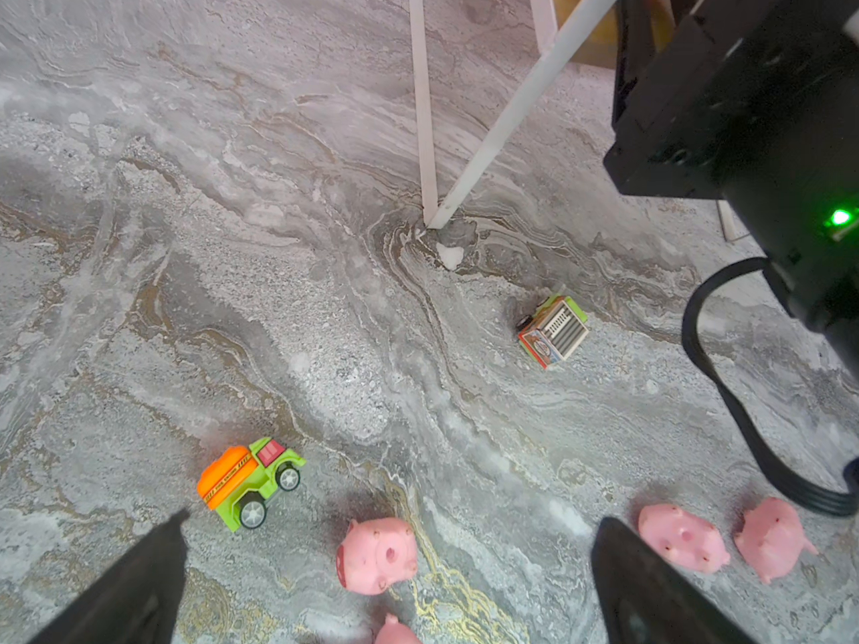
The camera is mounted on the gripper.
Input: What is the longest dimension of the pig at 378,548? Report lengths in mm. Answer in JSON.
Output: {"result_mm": 45}
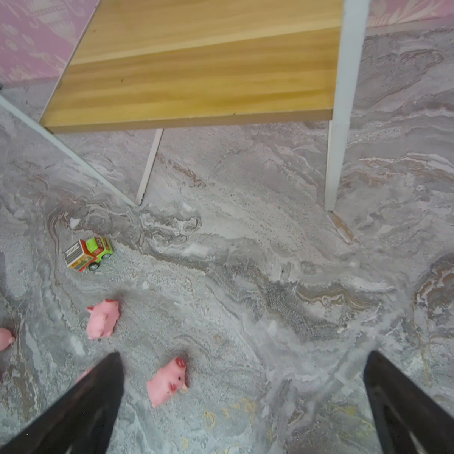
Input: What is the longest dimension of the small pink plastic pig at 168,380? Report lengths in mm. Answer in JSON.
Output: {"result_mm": 45}
